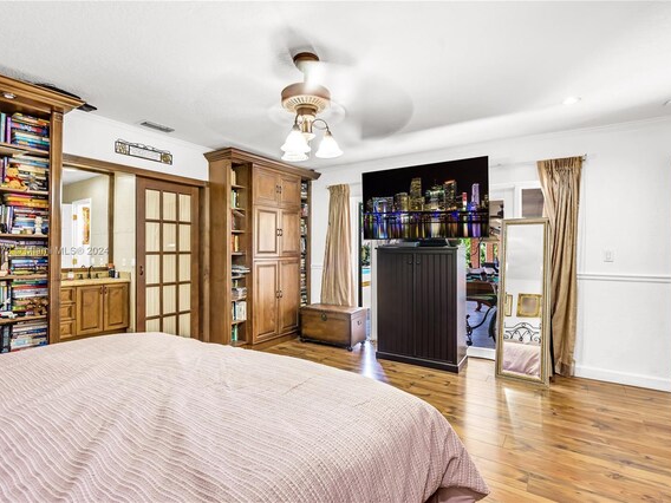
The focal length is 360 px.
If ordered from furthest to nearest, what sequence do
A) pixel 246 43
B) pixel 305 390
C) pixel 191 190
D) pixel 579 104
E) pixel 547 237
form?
pixel 191 190
pixel 547 237
pixel 579 104
pixel 246 43
pixel 305 390

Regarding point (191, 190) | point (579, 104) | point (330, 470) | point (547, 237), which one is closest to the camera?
point (330, 470)

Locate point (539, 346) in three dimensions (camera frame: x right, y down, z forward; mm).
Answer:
(1894, 884, 3392)

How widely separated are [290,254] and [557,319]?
10.2 feet

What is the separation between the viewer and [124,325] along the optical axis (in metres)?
4.50

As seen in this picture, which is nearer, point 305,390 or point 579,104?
point 305,390

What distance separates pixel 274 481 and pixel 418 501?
556 millimetres

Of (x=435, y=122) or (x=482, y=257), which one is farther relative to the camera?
(x=482, y=257)

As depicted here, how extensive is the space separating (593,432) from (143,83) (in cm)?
383

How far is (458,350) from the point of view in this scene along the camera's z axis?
3581 mm

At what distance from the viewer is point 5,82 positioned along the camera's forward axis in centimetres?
228

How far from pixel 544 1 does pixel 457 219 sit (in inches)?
84.4

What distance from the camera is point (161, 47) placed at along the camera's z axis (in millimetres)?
2081

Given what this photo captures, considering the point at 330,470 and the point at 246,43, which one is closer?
the point at 330,470

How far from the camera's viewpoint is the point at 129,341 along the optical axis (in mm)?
1936

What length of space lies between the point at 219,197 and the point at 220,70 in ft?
6.51

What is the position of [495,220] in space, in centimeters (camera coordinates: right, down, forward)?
(172, -34, 393)

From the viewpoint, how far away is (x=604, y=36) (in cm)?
195

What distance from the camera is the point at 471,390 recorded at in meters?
3.10

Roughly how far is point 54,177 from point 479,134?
3623mm

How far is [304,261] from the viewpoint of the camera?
5195 millimetres

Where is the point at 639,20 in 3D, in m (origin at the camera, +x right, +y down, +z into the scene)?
(1.52, -1.15, 1.82)

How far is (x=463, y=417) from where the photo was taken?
259 cm
